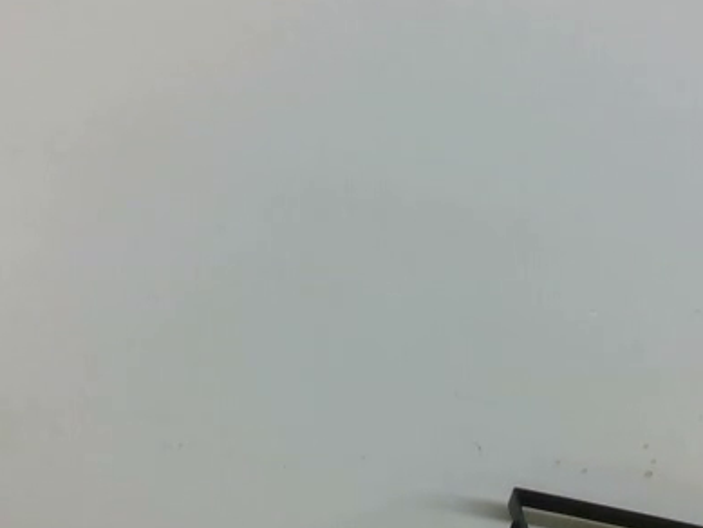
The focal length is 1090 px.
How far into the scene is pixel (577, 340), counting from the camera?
0.652 meters or so.
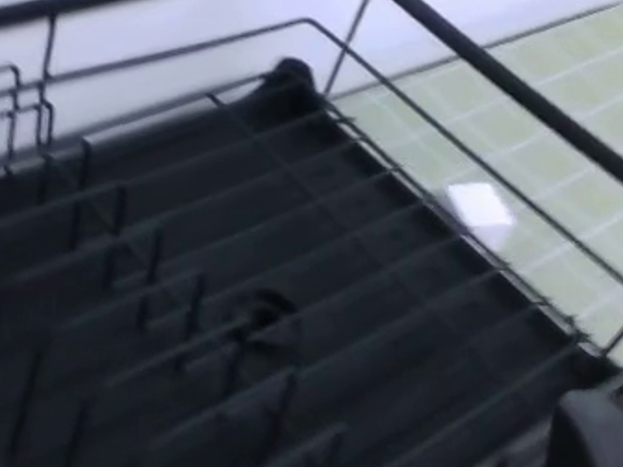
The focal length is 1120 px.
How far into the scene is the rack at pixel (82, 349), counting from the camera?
0.532 meters or so.
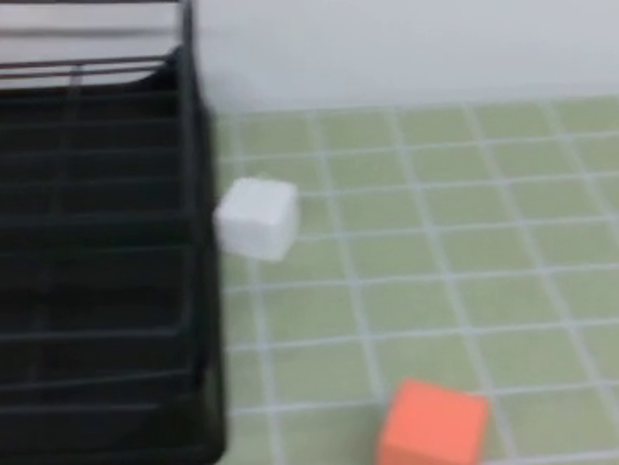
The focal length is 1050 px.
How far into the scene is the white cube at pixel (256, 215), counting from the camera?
0.517 meters or so.
